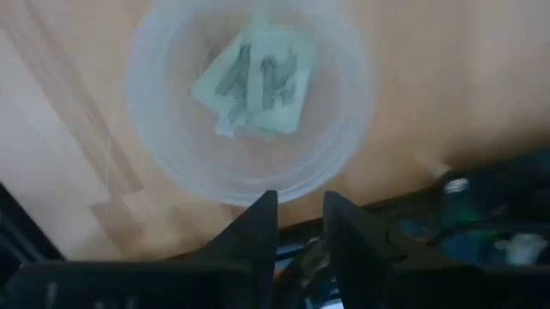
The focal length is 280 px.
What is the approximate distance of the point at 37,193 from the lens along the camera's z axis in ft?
0.630

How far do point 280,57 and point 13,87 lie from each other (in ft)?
0.518

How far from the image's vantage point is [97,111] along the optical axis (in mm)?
170

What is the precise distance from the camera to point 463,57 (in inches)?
6.50

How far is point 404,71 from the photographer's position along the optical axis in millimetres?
167

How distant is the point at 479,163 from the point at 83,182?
27.6 cm

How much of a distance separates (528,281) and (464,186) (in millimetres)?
169

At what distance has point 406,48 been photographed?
0.162 m

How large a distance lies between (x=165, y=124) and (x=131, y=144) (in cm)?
2.7

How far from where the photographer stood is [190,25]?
0.153 meters

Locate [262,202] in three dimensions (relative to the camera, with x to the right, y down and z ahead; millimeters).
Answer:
(-4, 15, 85)

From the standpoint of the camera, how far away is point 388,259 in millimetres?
57

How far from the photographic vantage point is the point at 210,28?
15.4 cm

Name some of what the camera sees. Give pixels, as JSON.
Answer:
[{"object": "clear round bin", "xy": [155, 128]}]

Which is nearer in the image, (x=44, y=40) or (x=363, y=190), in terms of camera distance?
(x=44, y=40)

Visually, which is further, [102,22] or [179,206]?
[179,206]

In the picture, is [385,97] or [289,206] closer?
[385,97]

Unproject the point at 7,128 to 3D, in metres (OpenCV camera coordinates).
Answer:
(-0.167, -0.017, 0.172)
